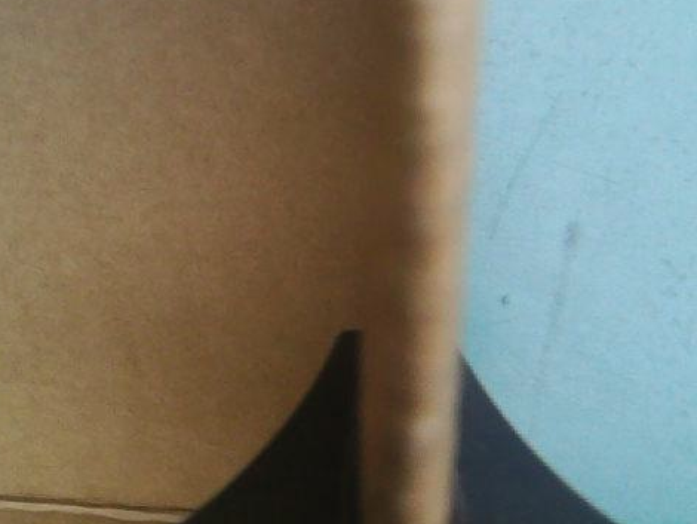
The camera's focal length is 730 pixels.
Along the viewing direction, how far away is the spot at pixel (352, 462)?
8.4cm.
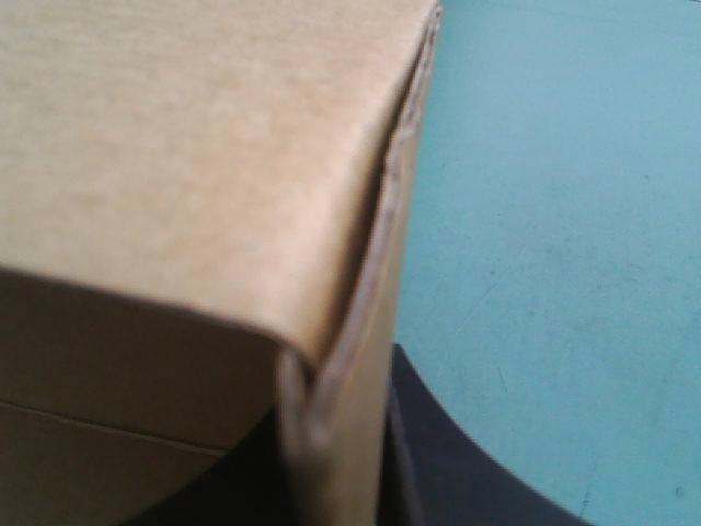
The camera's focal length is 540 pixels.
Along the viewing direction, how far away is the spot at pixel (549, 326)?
25.2cm.
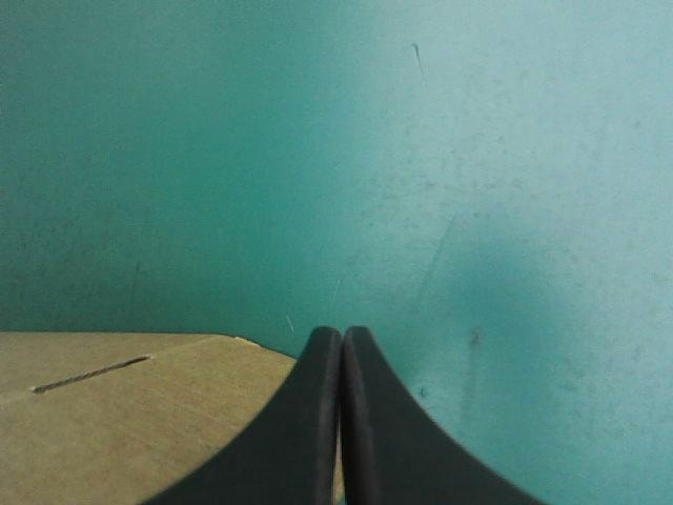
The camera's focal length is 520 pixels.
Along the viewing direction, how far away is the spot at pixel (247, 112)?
29.1cm.
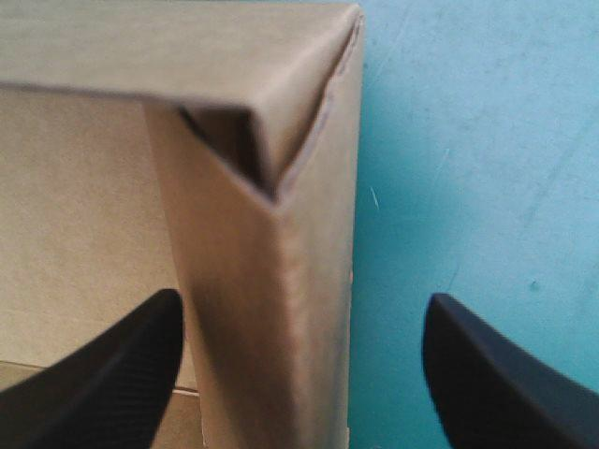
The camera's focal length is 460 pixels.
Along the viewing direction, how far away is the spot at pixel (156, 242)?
22.4cm.
